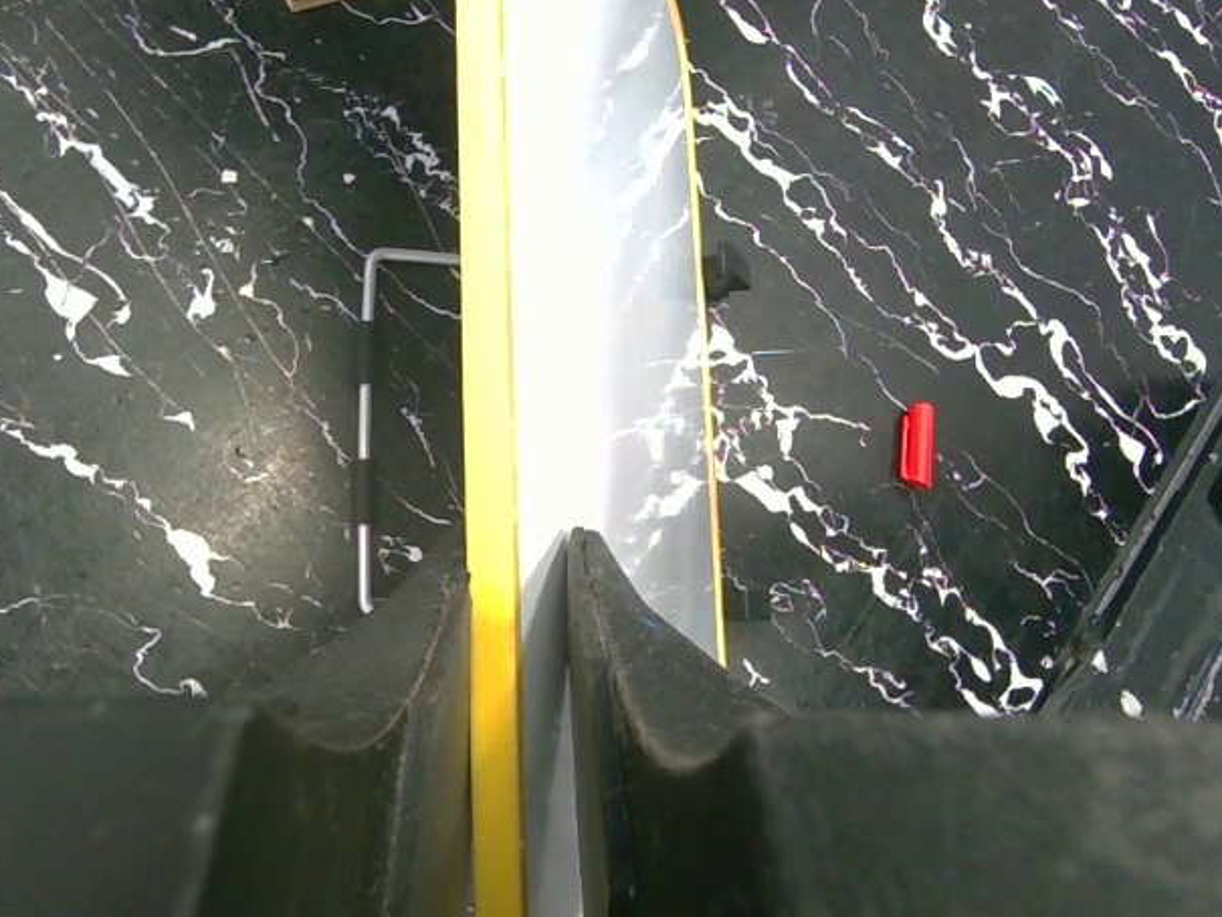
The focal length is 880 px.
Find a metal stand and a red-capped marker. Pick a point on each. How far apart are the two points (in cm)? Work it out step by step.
Metal stand: pixel (388, 255), depth ~ 37.3 cm
Red-capped marker: pixel (918, 451), depth ~ 42.9 cm
Offset across the image ~ 26.5 cm
Depth offset = 42.9 - 37.3 = 5.6 cm
Distance = sqrt(offset across the image**2 + depth offset**2) = sqrt(26.5**2 + 5.6**2) = 27.1 cm
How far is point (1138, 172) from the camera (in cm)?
51.7
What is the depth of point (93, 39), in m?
0.351
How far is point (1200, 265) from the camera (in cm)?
52.1
